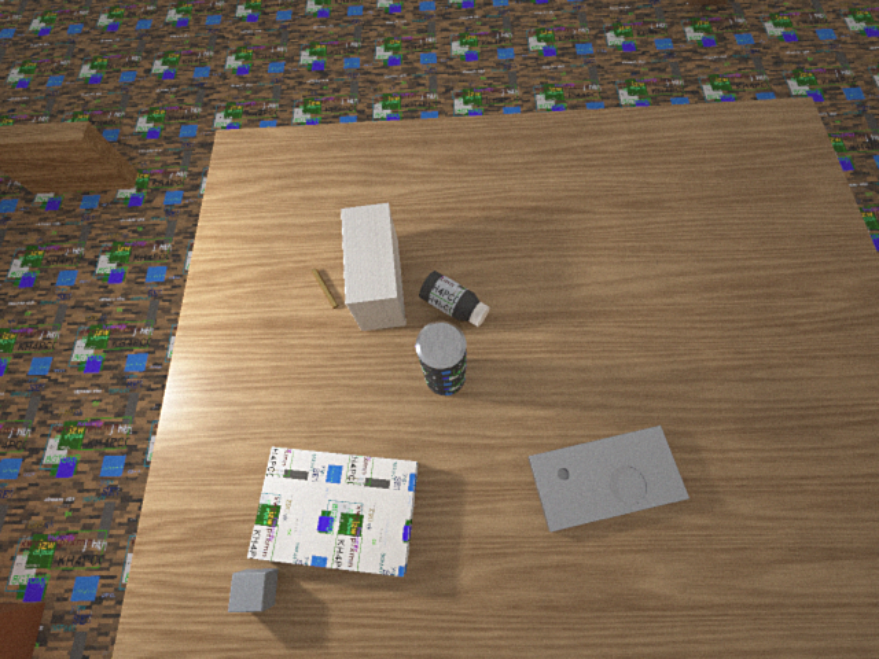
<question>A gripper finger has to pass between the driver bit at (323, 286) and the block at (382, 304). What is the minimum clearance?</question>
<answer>approx. 2.9 cm</answer>
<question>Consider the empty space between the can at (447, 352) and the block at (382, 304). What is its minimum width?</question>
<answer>approx. 6.4 cm</answer>
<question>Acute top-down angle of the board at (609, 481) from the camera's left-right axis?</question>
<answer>approx. 12 deg</answer>
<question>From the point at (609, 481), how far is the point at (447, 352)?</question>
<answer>approx. 25.0 cm</answer>
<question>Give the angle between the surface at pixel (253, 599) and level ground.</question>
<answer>approx. 0 deg</answer>
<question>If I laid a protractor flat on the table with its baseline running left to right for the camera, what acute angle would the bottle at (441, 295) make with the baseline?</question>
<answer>approx. 34 deg</answer>
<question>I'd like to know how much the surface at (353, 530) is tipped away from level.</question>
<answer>approx. 0 deg</answer>
